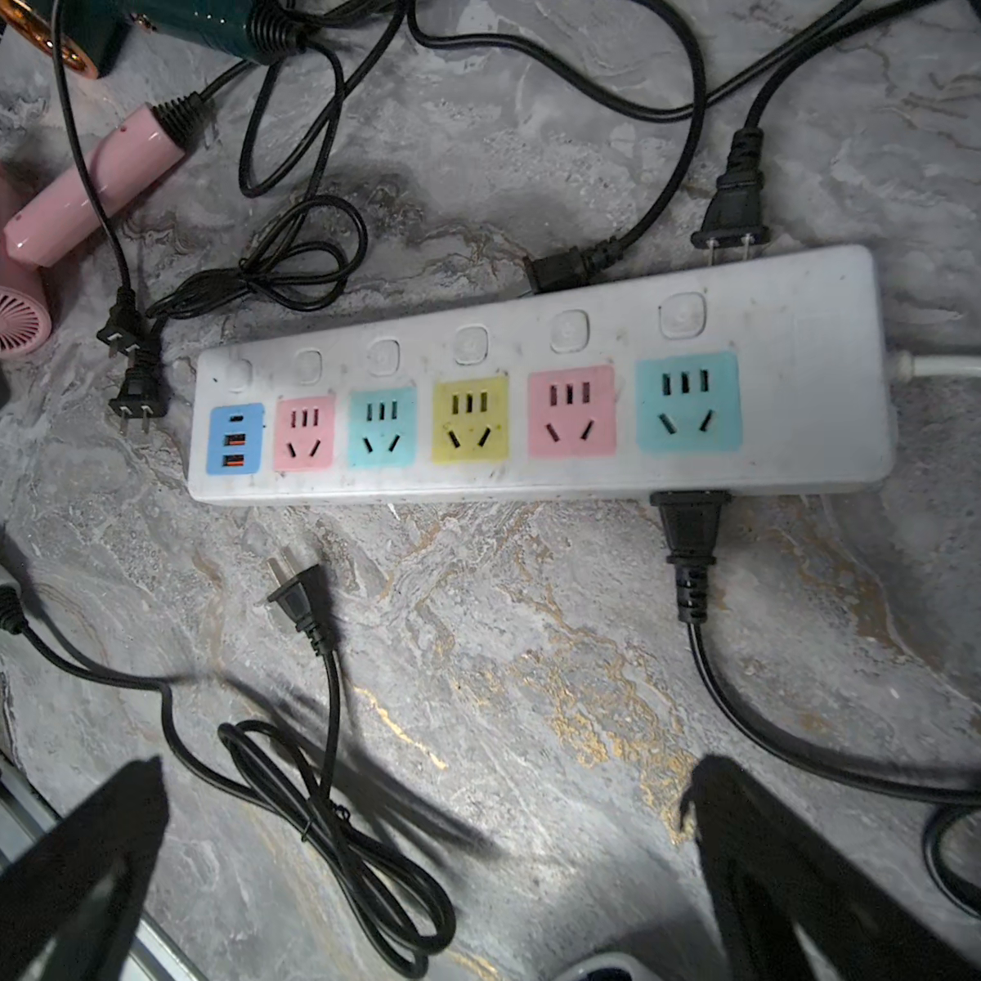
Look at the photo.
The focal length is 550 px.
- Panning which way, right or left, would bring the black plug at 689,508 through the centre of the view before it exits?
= right
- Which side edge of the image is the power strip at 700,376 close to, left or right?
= right
